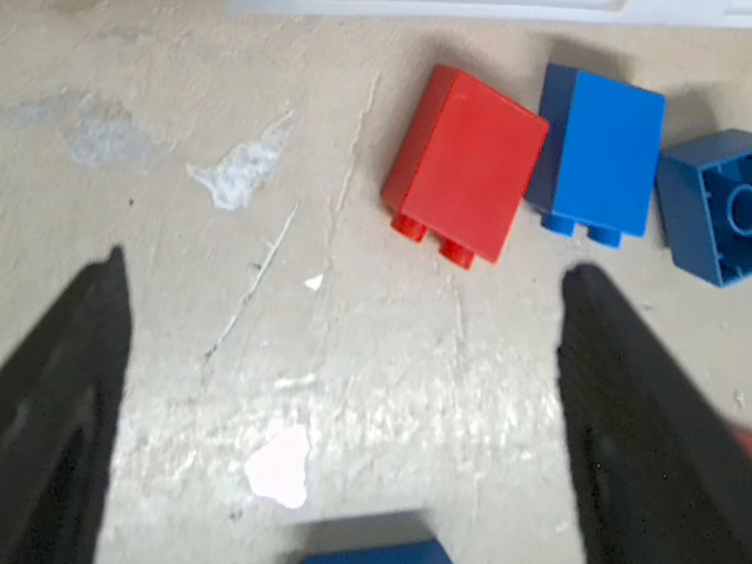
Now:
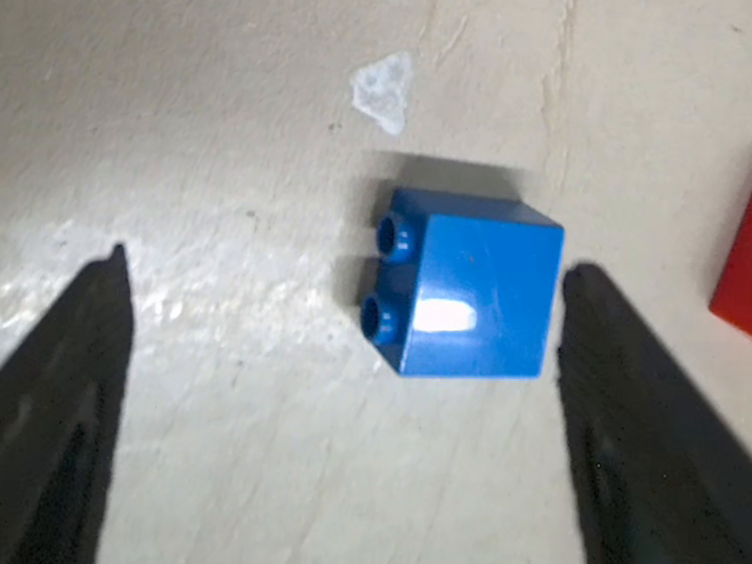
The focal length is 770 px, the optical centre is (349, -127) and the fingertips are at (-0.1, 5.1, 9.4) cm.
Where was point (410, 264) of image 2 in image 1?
out of view
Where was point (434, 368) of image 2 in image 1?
out of view
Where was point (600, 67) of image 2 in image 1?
[501, 388]
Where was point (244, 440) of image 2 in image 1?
out of view
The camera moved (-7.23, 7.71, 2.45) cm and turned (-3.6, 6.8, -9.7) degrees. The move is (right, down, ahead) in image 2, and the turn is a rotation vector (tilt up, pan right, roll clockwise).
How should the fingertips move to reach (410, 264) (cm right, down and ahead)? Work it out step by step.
Match in image 1: out of view, so can't triangulate
Depth ≈ 16.6 cm
Right of the camera ≈ 1.3 cm
Down from the camera ≈ 7.9 cm
From the fingertips = (right, down, depth) - fingertips = (1.3, 7.9, 16.6) - (-0.1, 5.1, 9.4) = (1.4, 2.8, 7.2) cm
Would closing now pinch that exact spot? no
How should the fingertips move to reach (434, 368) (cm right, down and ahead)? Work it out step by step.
Match in image 1: out of view, so can't triangulate
Depth ≈ 16.3 cm
Right of the camera ≈ 1.8 cm
Down from the camera ≈ 9.8 cm
From the fingertips = (right, down, depth) - fingertips = (1.8, 9.8, 16.3) - (-0.1, 5.1, 9.4) = (1.9, 4.7, 6.9) cm
Would closing now pinch that exact spot? no
